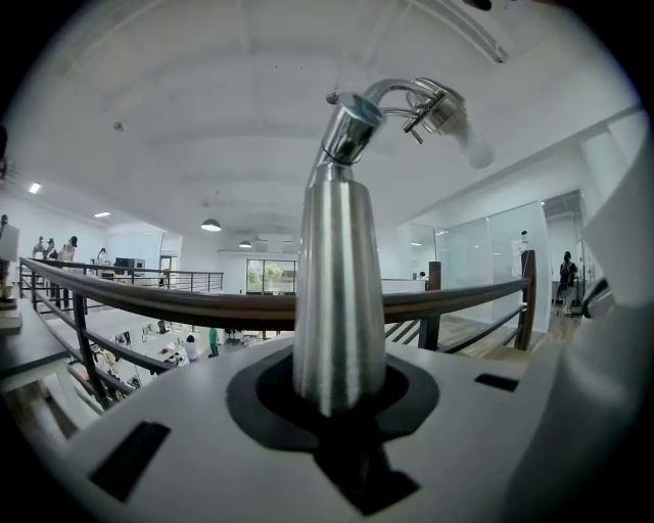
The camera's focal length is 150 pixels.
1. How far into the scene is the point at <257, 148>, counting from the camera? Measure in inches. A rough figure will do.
102
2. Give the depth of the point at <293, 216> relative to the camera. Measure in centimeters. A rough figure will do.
563
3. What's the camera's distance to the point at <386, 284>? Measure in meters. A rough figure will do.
2.16
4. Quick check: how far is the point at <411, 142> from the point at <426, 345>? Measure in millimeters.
3408
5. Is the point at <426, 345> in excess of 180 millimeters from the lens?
Yes.
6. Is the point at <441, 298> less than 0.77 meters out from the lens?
Yes.
